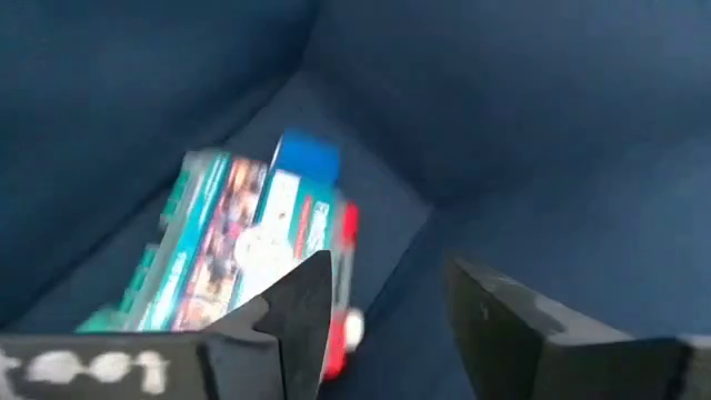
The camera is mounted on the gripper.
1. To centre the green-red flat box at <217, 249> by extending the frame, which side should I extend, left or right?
left
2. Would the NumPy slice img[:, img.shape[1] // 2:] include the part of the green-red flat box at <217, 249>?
no
